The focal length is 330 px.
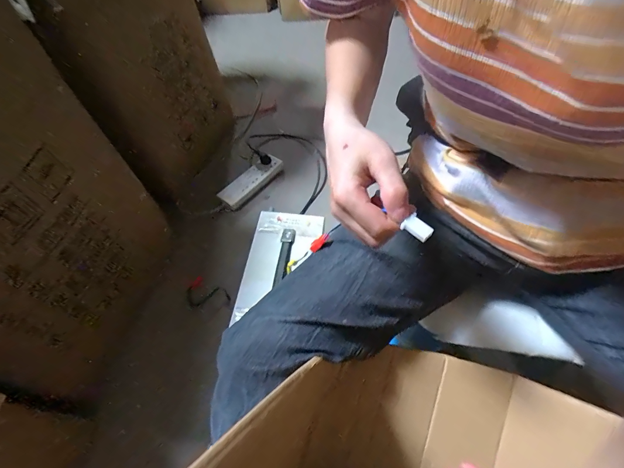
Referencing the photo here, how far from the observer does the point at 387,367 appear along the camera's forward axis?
441mm

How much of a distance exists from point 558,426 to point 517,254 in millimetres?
234

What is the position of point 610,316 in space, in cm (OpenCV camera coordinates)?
(31.4, 8.7, 34.4)

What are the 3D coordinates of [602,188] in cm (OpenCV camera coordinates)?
(24.9, -3.9, 28.0)

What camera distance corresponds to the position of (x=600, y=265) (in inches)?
13.02

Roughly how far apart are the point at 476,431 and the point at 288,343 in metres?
0.292

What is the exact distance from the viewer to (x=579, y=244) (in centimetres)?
31.4

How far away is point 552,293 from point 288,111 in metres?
1.280

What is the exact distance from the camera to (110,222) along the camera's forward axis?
0.662m

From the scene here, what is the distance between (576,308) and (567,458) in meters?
0.185

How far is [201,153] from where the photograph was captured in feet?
3.470

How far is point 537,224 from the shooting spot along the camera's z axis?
310mm

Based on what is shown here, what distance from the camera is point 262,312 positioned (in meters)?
0.359

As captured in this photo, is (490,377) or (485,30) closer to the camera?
(485,30)

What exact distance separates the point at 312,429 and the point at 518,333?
299mm

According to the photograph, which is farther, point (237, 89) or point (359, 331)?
point (237, 89)

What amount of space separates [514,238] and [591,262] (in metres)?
0.078

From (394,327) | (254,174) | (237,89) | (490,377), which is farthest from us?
(237,89)

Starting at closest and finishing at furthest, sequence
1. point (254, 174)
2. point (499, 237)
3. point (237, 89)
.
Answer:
point (499, 237) → point (254, 174) → point (237, 89)

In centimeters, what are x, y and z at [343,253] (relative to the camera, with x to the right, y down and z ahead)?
(3.8, 2.4, 39.1)

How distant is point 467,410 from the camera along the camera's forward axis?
43.4 cm

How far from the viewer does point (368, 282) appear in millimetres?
374

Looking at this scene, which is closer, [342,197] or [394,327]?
[342,197]
